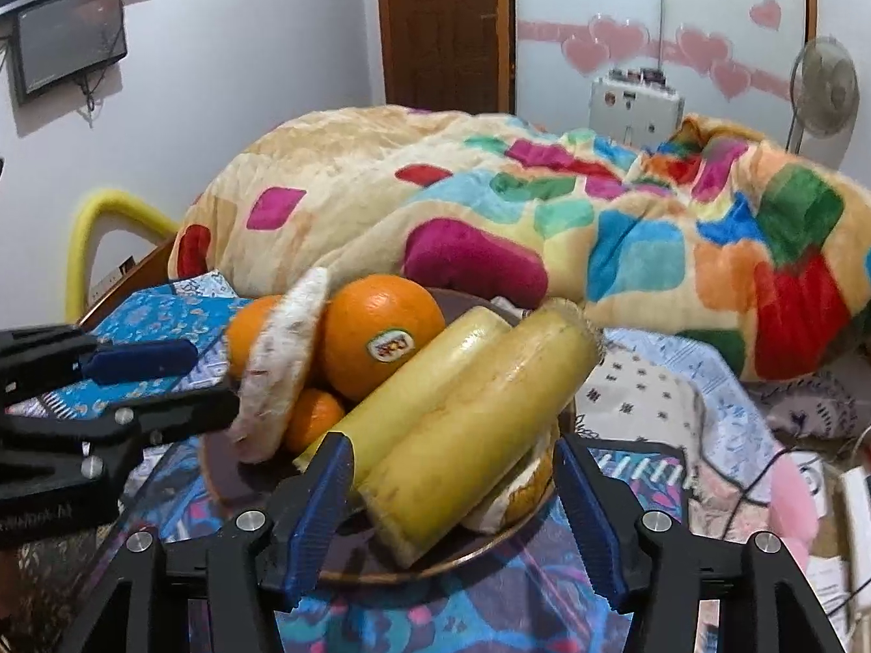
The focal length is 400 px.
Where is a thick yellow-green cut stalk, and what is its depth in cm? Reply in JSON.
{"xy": [507, 396], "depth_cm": 13.7}
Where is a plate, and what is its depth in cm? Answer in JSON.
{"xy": [359, 560], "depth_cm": 13.6}
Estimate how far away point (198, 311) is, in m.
0.305
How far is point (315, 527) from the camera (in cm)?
8.0
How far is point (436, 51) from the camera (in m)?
2.074
